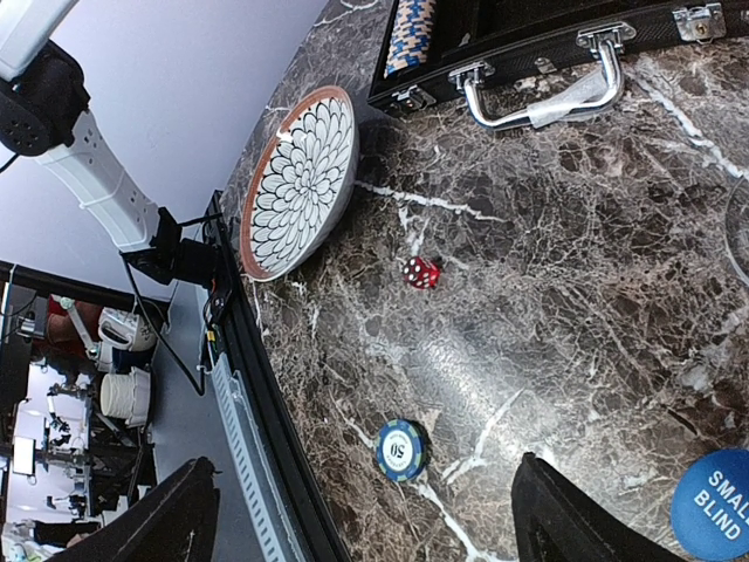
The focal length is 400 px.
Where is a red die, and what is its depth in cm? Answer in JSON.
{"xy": [419, 272], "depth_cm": 24.6}
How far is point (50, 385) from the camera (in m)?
2.68
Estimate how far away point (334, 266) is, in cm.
34.8
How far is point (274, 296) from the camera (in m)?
0.42
